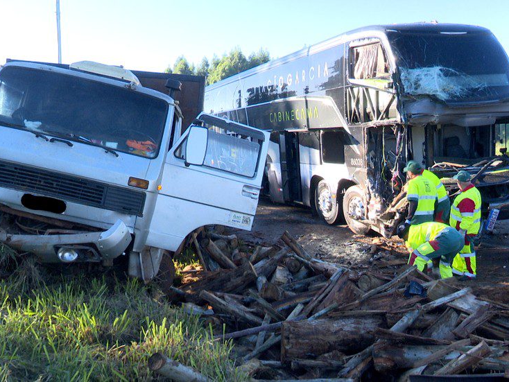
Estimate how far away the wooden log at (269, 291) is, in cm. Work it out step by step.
Endpoints: (259, 292), (281, 292)
Physical size ≈ 23.3 cm
Size in pixels = 281 − 259 = 22 px
Focal length ≈ 530 px
Depth = focal length × physical size ÷ size in pixels = 530 × 23.3 ÷ 22 = 561.3 cm
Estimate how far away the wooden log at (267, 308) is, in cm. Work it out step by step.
Endpoints: (251, 292), (280, 321)
Physical size ≈ 39.5 cm
Size in pixels = √((280 − 251)² + (321 − 292)²) = 41 px
Depth = focal length × physical size ÷ size in pixels = 530 × 39.5 ÷ 41 = 510.6 cm
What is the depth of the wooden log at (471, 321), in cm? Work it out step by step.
Endpoints: (456, 336), (492, 306)
Physical size ≈ 41.2 cm
Size in pixels = √((492 − 456)² + (336 − 306)²) = 47 px
Depth = focal length × physical size ÷ size in pixels = 530 × 41.2 ÷ 47 = 464.6 cm
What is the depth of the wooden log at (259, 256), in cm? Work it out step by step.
Endpoints: (251, 262), (271, 246)
Physical size ≈ 33.2 cm
Size in pixels = √((271 − 251)² + (262 − 246)²) = 26 px
Depth = focal length × physical size ÷ size in pixels = 530 × 33.2 ÷ 26 = 676.8 cm
